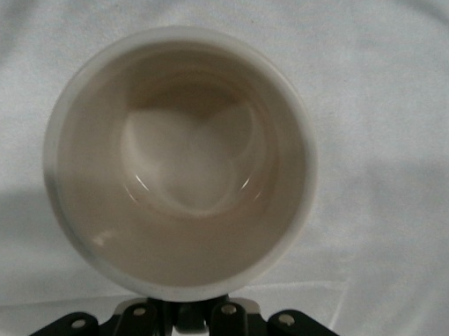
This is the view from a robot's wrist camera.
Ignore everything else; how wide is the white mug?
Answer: Roughly 12.5 cm.
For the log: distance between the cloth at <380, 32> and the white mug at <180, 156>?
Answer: Roughly 14.6 cm.
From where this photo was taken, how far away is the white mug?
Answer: Roughly 18.7 cm.
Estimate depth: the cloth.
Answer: Roughly 21.1 cm.
